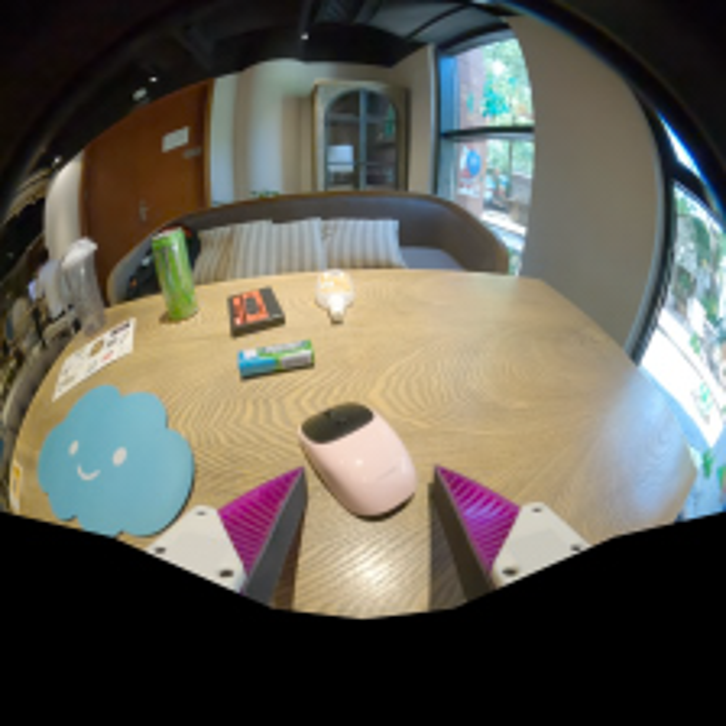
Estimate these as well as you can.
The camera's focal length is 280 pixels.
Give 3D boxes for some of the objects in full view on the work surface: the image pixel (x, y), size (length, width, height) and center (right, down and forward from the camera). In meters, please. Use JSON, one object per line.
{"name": "pink computer mouse", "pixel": [351, 445], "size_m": [0.093, 0.061, 0.030], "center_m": [-0.004, 0.072, 0.202]}

